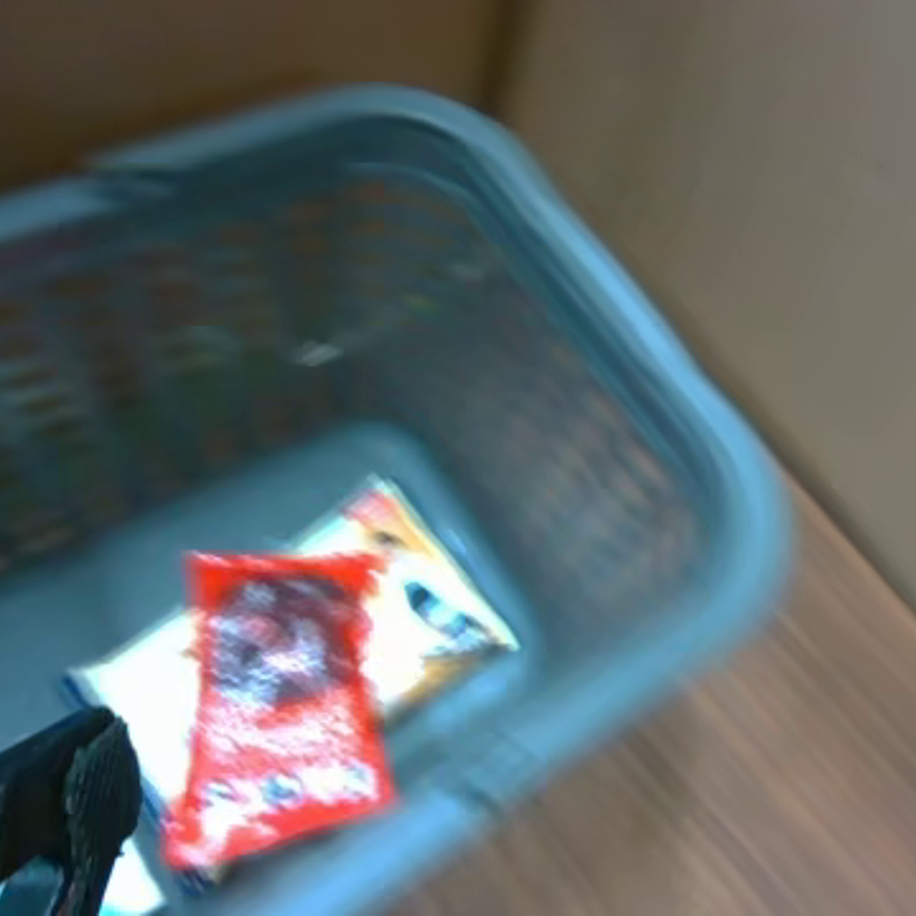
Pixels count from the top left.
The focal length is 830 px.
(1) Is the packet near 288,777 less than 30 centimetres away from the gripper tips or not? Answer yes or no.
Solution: No.
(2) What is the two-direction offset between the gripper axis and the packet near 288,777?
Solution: Left: 13.4 centimetres, then down: 26.4 centimetres.
